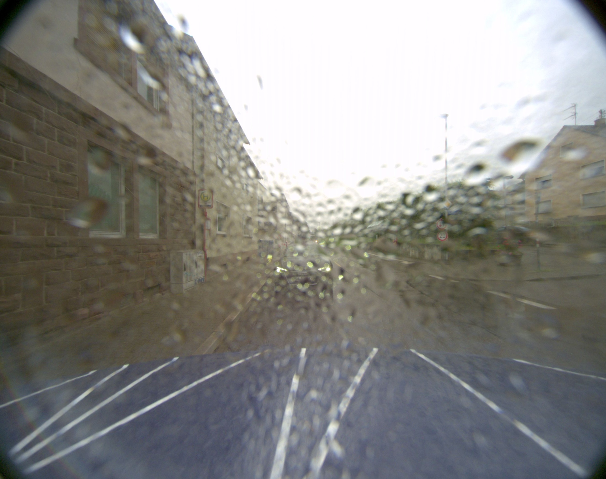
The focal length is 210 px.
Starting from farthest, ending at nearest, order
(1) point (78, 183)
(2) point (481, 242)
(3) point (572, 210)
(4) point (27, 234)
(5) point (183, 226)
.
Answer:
(3) point (572, 210) > (2) point (481, 242) > (5) point (183, 226) > (1) point (78, 183) > (4) point (27, 234)

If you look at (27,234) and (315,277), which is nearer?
(27,234)

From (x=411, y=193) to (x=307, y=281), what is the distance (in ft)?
57.2

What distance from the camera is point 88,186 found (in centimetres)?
383

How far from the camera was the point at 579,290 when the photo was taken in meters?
6.00

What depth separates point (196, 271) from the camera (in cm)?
635

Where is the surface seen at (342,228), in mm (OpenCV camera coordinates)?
(9220, -3341, 51735)

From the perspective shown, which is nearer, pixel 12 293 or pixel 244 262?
pixel 12 293

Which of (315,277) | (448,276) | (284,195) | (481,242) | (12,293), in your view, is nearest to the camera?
(12,293)

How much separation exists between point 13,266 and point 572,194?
116 ft

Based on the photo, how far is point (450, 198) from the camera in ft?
44.1

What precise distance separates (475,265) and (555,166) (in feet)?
75.7

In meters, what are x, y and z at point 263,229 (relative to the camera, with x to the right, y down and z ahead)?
(-6.07, -1.84, 32.06)

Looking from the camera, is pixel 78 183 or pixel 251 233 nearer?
pixel 78 183

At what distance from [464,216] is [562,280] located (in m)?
5.92

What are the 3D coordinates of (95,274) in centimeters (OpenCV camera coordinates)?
(-357, 57, 364)

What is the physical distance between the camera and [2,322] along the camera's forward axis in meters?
2.51

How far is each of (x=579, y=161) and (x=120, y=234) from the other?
3485 cm

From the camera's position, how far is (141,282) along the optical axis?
15.3 feet

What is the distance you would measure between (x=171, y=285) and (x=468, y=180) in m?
17.4

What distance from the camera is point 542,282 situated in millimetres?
6943

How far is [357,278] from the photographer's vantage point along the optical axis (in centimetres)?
874

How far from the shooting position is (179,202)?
20.4 ft
